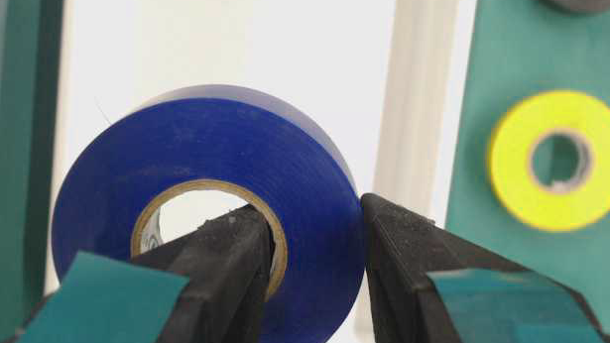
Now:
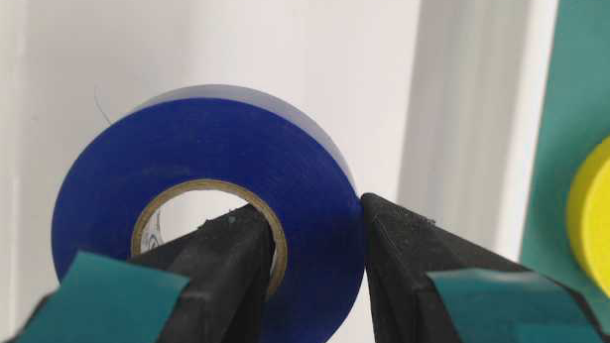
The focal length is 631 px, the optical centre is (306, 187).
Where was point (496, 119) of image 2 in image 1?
[437, 96]
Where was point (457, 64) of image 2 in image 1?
[415, 64]
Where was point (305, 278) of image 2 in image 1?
moved
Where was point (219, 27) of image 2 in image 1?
[262, 39]
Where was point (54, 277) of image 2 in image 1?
hidden
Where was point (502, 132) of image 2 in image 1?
[440, 103]
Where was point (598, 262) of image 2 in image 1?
[504, 189]
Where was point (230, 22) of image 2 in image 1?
[270, 36]
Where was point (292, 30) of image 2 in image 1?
[309, 41]
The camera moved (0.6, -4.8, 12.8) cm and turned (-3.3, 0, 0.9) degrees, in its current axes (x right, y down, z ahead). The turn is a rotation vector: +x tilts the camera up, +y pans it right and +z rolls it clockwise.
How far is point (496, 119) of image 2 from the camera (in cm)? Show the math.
Match in image 1: (437, 96)
Lens distortion: small
Without the rotation = (437, 96) rotated by (3.3, 0, -0.9) degrees = (437, 56)
Disparity in y = 56 − 119 = -63 px
Pixels from centre = 56 − 187 = -131 px
Depth = (focal length × move down − pixels from centre × move ahead) ÷ disparity = (631 × (-4.8) − (-131) × 12.8) ÷ (-63) = (-3028.8 − (-1676.8)) ÷ (-63) = -1352 ÷ (-63) = 21.5 cm
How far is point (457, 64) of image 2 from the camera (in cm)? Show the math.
Match in image 1: (415, 64)
Lens distortion: small
Without the rotation = (415, 64) rotated by (3.3, 0, -0.9) degrees = (414, 24)
Disparity in x = 414 − 457 = -43 px
Pixels from centre = 414 − 306 = 108 px
Depth = (focal length × move right − pixels from centre × move ahead) ÷ disparity = (631 × 0.6 − 108 × 12.8) ÷ (-43) = (378.6 − 1382.4) ÷ (-43) = -1003.8 ÷ (-43) = 23.3 cm
